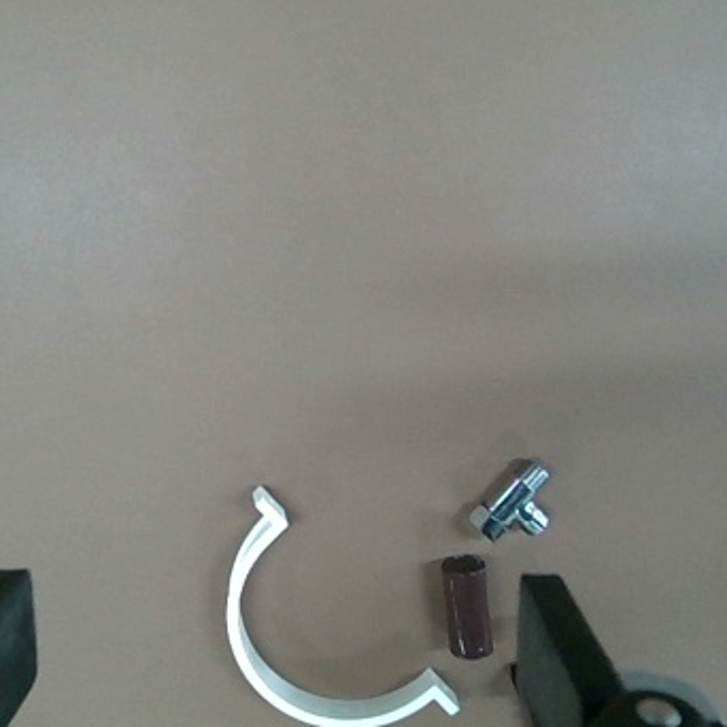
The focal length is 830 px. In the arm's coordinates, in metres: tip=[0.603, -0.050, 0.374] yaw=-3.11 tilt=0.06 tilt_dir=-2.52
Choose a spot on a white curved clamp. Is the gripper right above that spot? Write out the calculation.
White curved clamp: pixel (324, 713)
Going straight down, the gripper lands at: (283, 373)
Offset right in the picture: about 0.023 m
Offset up in the picture: about -0.229 m
Picture right, in the arm's axes = (cos(yaw), sin(yaw)) = (cos(-3.11), sin(-3.11)) = (-1.000, -0.032)
Picture up, in the arm's axes = (-sin(yaw), cos(yaw)) = (0.032, -1.000)
Move = offset right * picture right + offset up * picture up = 0.023 * (-1.000, -0.032) + (-0.229) * (0.032, -1.000) = (-0.030, 0.228) m
Goal = tip + move = (0.603, -0.050) + (-0.030, 0.228) = (0.573, 0.178) m
Distance to move = sqrt((-0.030)^2 + 0.228^2) = 0.230 m
Lined up (within 0.02 m)? 0.230 >= 0.02, so no
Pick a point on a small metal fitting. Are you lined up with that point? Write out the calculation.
Small metal fitting: pixel (513, 506)
Going straight down, the gripper lands at: (283, 373)
Offset right in the picture: about 0.150 m
Offset up in the picture: about -0.091 m
Picture right, in the arm's axes = (cos(yaw), sin(yaw)) = (cos(-3.11), sin(-3.11)) = (-1.000, -0.032)
Picture up, in the arm's axes = (-sin(yaw), cos(yaw)) = (0.032, -1.000)
Move = offset right * picture right + offset up * picture up = 0.150 * (-1.000, -0.032) + (-0.091) * (0.032, -1.000) = (-0.153, 0.086) m
Goal = tip + move = (0.603, -0.050) + (-0.153, 0.086) = (0.450, 0.036) m
Distance to move = sqrt((-0.153)^2 + 0.086^2) = 0.176 m
Lined up (within 0.02 m)? 0.176 >= 0.02, so no
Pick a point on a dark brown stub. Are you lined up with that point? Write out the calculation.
Dark brown stub: pixel (464, 570)
Going straight down, the gripper lands at: (283, 373)
Offset right in the picture: about 0.117 m
Offset up in the picture: about -0.133 m
Picture right, in the arm's axes = (cos(yaw), sin(yaw)) = (cos(-3.11), sin(-3.11)) = (-1.000, -0.032)
Picture up, in the arm's axes = (-sin(yaw), cos(yaw)) = (0.032, -1.000)
Move = offset right * picture right + offset up * picture up = 0.117 * (-1.000, -0.032) + (-0.133) * (0.032, -1.000) = (-0.121, 0.129) m
Goal = tip + move = (0.603, -0.050) + (-0.121, 0.129) = (0.482, 0.079) m
Distance to move = sqrt((-0.121)^2 + 0.129^2) = 0.177 m
Lined up (within 0.02 m)? 0.177 >= 0.02, so no
